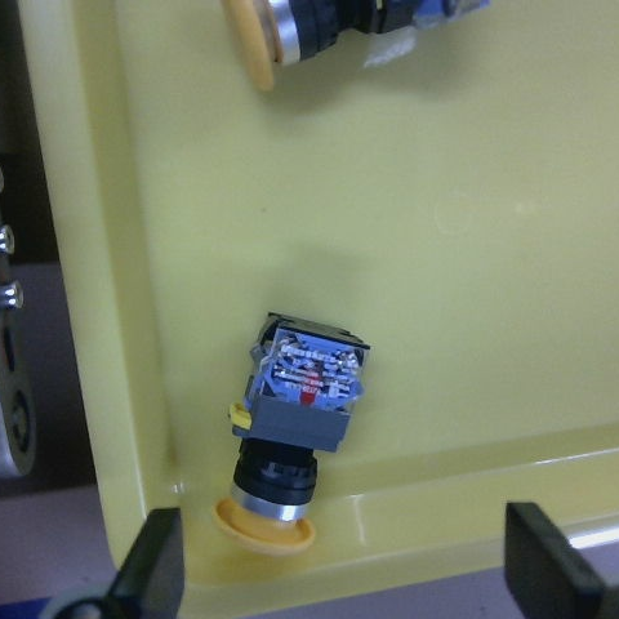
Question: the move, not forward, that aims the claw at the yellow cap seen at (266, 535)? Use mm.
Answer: Slide 24 millimetres left and 32 millimetres down.

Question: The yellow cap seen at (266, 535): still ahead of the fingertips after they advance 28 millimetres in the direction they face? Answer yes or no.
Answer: Yes.

